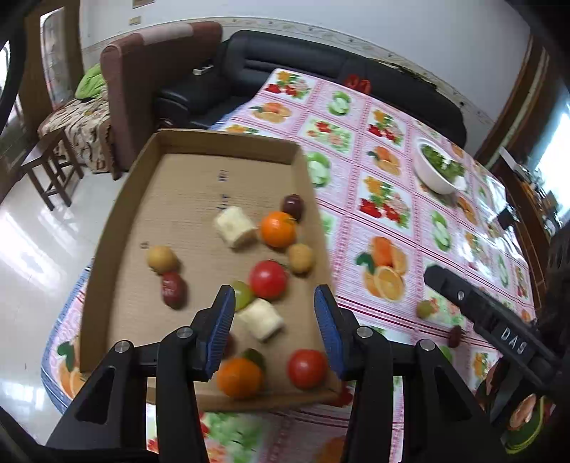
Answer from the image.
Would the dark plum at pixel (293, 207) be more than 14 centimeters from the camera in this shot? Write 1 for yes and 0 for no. 1
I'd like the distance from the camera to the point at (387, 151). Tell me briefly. Around 39.8 centimeters.
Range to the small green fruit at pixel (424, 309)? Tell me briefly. Close to 20.7 centimeters.
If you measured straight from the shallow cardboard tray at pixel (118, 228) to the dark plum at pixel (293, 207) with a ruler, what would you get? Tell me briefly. Best guess: 19.0 centimeters.
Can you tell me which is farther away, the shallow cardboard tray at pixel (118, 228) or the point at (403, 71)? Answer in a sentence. That would be the point at (403, 71).
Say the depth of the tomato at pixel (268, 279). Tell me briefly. 17.9 centimeters from the camera.
